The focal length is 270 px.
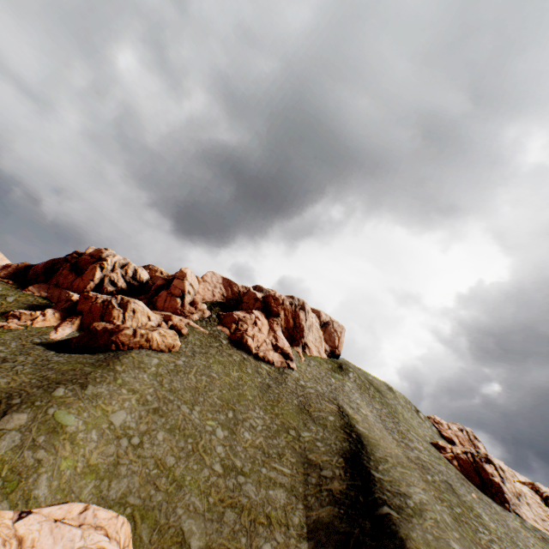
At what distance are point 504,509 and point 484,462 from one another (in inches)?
256

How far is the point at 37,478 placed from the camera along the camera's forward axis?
15.1 meters

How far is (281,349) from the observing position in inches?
1885

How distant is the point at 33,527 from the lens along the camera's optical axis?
9.68 metres

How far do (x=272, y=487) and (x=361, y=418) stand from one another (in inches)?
869

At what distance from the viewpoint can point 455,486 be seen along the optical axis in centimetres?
3419

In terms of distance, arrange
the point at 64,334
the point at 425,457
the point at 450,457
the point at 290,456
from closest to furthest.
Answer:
the point at 290,456
the point at 64,334
the point at 425,457
the point at 450,457

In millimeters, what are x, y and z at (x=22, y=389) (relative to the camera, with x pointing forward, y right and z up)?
(20000, -18344, -8406)

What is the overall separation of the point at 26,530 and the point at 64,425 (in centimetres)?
1064

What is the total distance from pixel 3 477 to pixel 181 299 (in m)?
35.5

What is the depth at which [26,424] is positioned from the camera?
17.2 metres

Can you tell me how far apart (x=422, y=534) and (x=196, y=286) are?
151 feet

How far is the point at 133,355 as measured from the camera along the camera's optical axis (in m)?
29.2

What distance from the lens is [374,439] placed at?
30.6 m

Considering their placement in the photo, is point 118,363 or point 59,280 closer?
point 118,363

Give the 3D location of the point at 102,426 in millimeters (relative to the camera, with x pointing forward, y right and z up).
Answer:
(19953, -12502, -11068)

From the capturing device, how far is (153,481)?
18.6m

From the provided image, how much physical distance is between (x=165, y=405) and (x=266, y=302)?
3315 cm

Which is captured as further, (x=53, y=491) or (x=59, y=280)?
(x=59, y=280)

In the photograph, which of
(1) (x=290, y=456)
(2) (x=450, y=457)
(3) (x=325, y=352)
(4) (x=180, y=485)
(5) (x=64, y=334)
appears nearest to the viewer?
(4) (x=180, y=485)

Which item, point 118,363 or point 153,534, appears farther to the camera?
point 118,363

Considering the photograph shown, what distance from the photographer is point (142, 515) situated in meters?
16.5

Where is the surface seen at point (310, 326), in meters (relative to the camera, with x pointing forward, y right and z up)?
(61.09, 8.11, -11.55)
